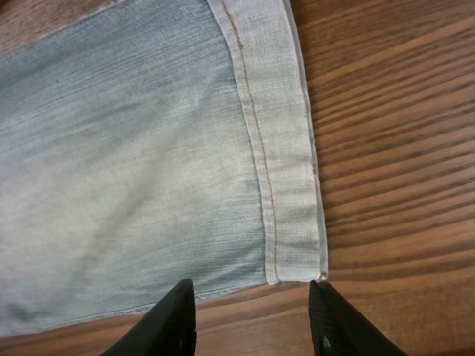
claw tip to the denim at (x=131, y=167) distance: 142 mm.
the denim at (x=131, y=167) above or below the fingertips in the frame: Above.
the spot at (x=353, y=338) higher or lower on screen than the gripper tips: Lower.
